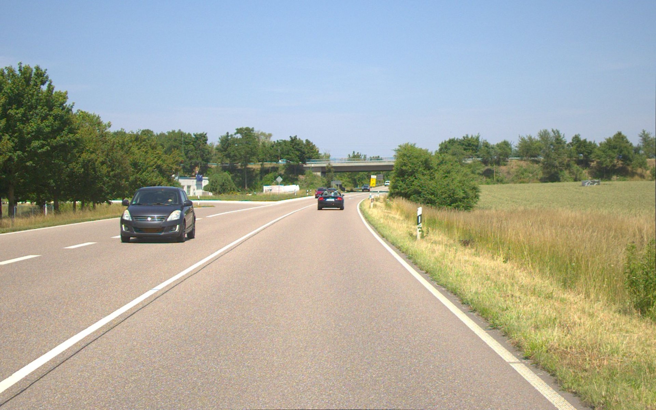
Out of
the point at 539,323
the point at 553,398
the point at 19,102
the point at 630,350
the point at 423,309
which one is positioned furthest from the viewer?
the point at 19,102

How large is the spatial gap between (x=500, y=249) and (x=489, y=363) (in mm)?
17992

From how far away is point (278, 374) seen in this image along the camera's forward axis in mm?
9438

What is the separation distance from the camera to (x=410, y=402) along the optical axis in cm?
830

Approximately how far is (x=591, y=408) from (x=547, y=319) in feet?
14.9

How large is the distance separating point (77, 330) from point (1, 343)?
1071 millimetres

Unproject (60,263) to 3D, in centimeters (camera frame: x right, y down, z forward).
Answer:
(-507, 119, 2234)

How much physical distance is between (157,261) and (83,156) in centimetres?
3758

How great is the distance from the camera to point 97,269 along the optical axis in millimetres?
20735

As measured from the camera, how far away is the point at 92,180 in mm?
68531

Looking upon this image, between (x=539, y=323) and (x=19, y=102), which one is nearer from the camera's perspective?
(x=539, y=323)

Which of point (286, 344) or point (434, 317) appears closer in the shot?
point (286, 344)

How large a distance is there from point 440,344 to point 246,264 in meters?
11.1

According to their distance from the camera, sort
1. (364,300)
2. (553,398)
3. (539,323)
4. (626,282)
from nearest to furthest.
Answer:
(553,398) < (539,323) < (364,300) < (626,282)

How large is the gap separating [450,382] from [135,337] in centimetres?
371

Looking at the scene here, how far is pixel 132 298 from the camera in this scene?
1544cm

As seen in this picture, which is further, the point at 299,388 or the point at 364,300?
the point at 364,300

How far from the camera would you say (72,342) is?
11129 mm

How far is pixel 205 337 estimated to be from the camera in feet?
38.2

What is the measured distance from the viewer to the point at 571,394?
8.58 metres

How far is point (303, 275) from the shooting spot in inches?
768

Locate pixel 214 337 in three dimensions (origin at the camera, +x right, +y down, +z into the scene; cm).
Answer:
(-111, 135, 1167)

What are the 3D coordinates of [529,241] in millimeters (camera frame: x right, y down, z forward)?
(4228, 838, 24348)
